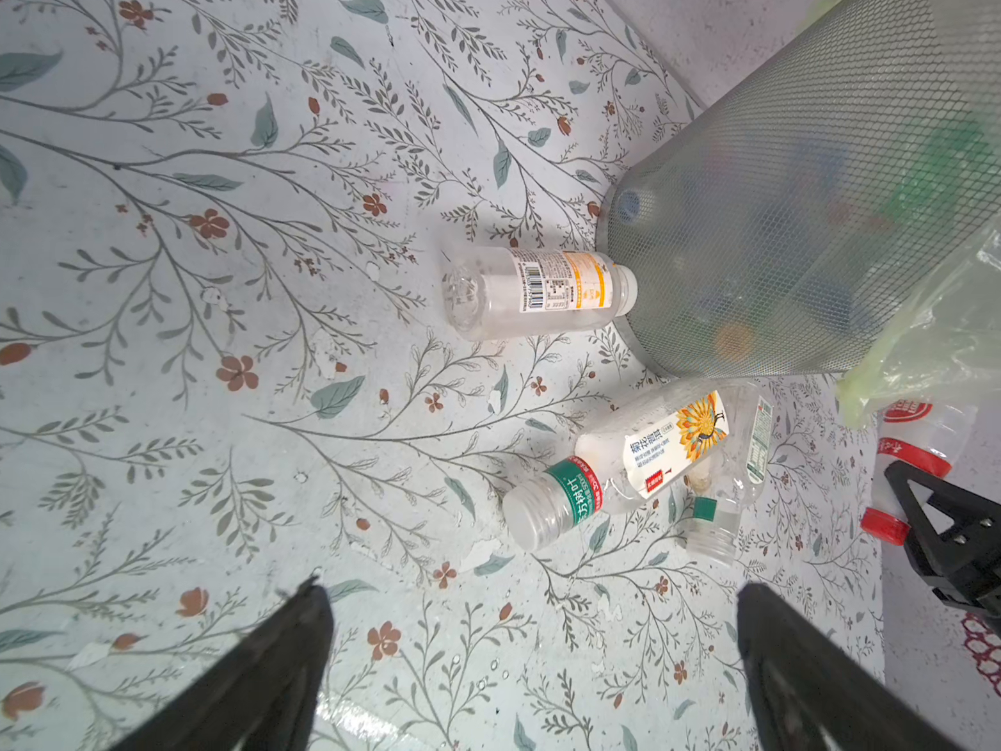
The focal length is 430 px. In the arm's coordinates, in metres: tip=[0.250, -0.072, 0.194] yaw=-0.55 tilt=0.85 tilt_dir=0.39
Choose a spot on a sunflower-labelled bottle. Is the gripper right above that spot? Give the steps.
Sunflower-labelled bottle: at (637, 451)
Where the gripper would land: (350, 512)
Offset right in the image ≈ 0.175 m
Offset up in the image ≈ 0.031 m
Image right, in the arm's axes = (cos(yaw), sin(yaw)) = (cos(-0.55), sin(-0.55)) = (0.853, -0.523)
Image up, in the arm's axes = (-sin(yaw), cos(yaw)) = (0.523, 0.853)
Move = offset right · image right + offset up · image up = 0.175 · (0.853, -0.523) + 0.031 · (0.523, 0.853) = (0.165, -0.065) m
Goal = tip + move = (0.250, -0.072) + (0.165, -0.065) = (0.415, -0.137) m
Length of the move = √(0.165² + (-0.065)²) = 0.177 m
Lined up (within 0.02 m)? 0.177 ≥ 0.02, so no
